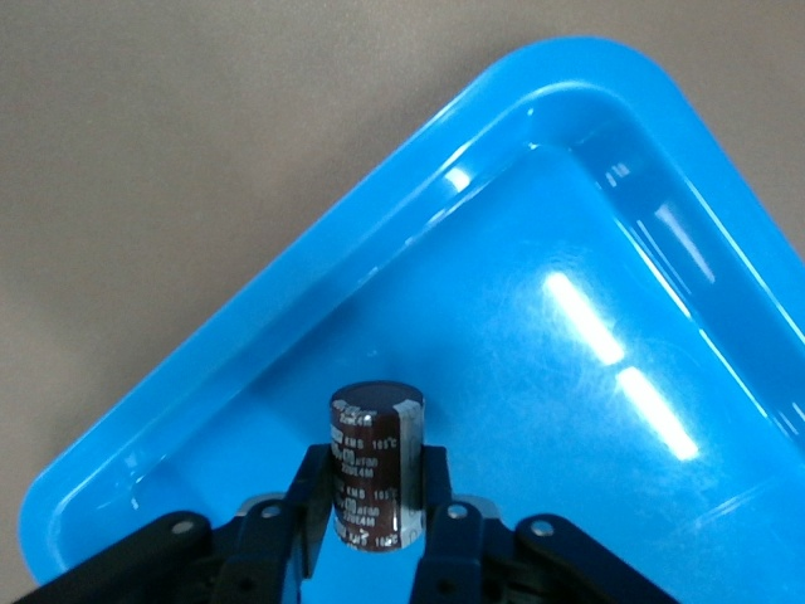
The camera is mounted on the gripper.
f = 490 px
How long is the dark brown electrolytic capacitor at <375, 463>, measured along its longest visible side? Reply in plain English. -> 5.0 centimetres, roughly.
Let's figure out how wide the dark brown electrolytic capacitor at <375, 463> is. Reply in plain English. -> 2.6 centimetres, roughly.
